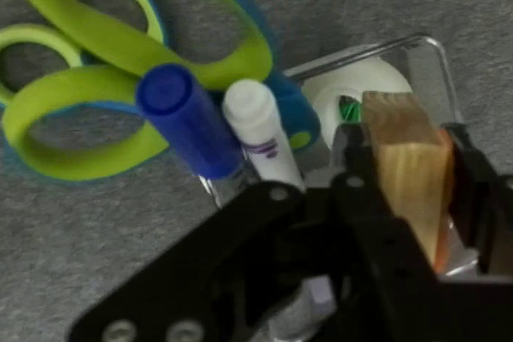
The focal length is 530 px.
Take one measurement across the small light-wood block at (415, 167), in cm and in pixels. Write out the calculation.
True span ≈ 5.8 cm
Opposite edges: (396, 93), (440, 262)
Span in the image = √((440 - 396)² + (262 - 93)²) = 175 px
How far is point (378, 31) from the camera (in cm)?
27.8
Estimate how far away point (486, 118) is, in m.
0.30
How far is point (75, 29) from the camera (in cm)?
13.1
